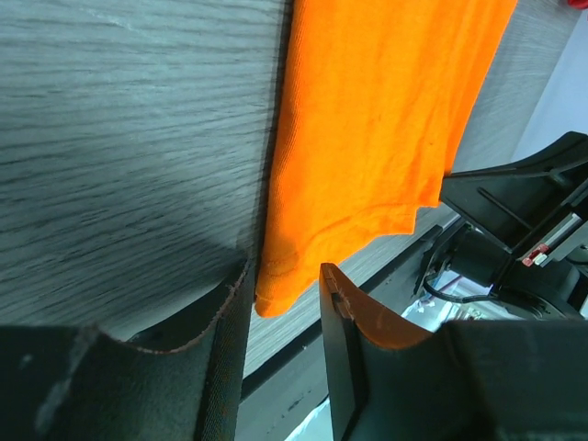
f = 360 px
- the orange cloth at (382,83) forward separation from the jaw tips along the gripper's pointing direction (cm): 7.1
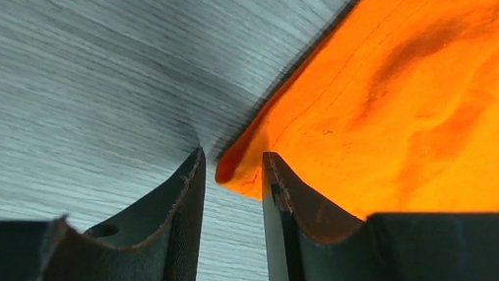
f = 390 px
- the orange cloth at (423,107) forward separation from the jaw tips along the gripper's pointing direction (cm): 2.5
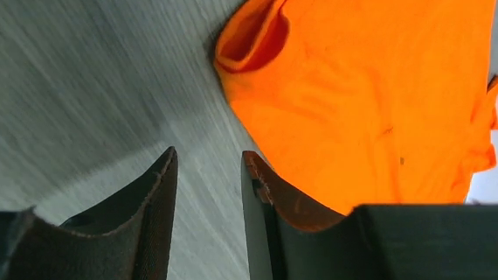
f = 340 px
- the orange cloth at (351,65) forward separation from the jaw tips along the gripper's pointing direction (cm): 9.2
